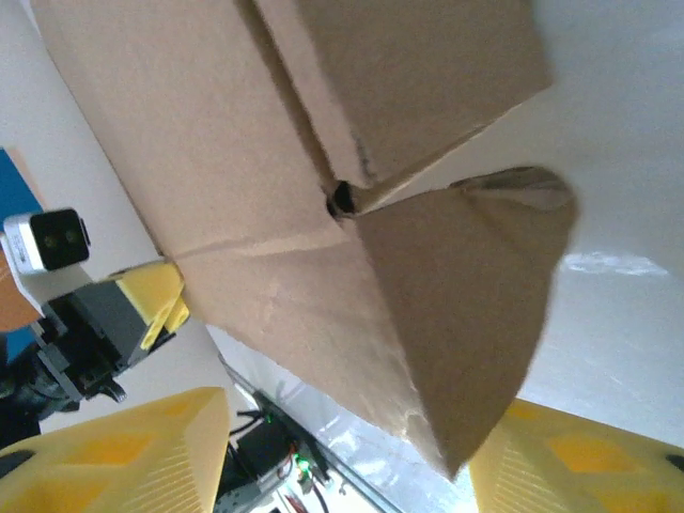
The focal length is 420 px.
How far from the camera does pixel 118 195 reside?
29.20 inches

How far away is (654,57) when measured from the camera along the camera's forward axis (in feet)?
0.231

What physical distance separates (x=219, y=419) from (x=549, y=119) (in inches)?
3.75

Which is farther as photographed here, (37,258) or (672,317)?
(37,258)

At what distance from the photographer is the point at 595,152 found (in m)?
0.085

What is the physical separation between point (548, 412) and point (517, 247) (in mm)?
35

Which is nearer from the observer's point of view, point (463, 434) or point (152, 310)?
point (463, 434)

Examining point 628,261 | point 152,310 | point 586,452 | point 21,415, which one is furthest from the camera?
point 21,415

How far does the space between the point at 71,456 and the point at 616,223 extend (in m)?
0.110

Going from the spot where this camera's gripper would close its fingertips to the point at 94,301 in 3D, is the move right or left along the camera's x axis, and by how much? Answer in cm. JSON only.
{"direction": "left", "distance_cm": 16.3}

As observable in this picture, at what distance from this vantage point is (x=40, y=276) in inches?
11.71

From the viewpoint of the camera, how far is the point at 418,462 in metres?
0.254

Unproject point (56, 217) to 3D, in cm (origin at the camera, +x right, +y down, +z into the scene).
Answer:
(-20.6, -2.8, 30.2)

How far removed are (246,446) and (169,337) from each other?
0.264 m

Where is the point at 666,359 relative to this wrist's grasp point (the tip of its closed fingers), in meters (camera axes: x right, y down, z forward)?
(0.074, -0.010, 0.001)

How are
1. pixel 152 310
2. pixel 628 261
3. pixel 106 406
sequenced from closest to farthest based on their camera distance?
1. pixel 628 261
2. pixel 152 310
3. pixel 106 406

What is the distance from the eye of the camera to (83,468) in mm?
59

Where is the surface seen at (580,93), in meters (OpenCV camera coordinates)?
(0.048, -0.032, 0.082)

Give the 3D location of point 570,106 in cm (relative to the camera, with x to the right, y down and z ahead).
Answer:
(4.7, -3.1, 8.5)

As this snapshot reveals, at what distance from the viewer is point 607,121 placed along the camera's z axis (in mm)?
81

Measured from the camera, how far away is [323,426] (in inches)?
16.35

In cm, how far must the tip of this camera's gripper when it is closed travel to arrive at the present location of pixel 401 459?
21.3

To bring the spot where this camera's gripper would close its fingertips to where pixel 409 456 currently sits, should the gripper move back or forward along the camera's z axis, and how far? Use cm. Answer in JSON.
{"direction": "forward", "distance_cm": 16.8}

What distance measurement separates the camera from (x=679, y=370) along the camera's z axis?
0.094 m

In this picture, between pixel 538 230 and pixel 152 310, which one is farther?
pixel 152 310
